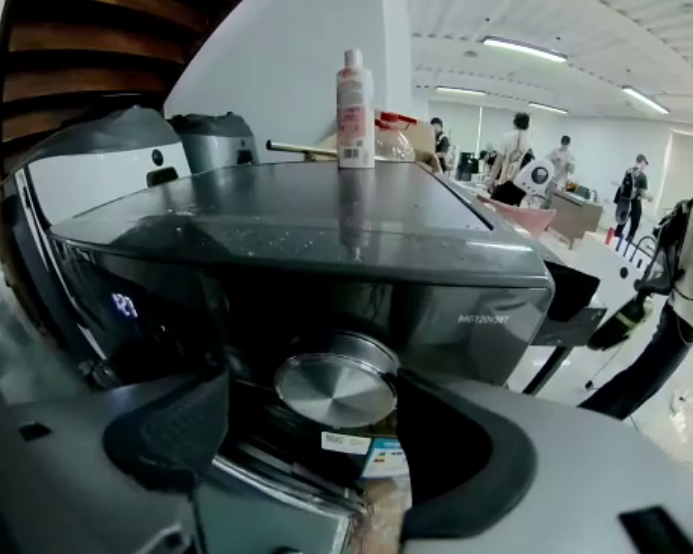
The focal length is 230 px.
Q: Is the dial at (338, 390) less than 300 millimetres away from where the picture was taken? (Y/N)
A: Y.
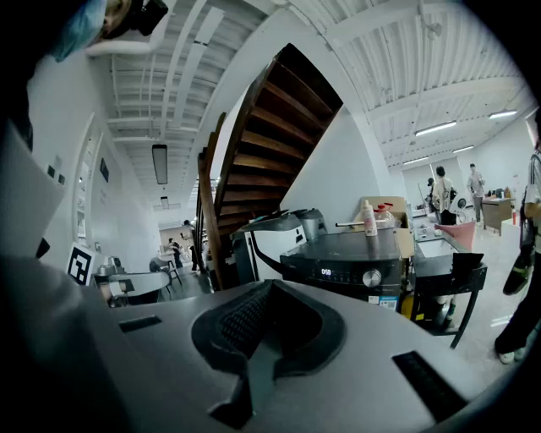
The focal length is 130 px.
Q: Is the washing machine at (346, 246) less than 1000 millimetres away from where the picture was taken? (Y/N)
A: Y.
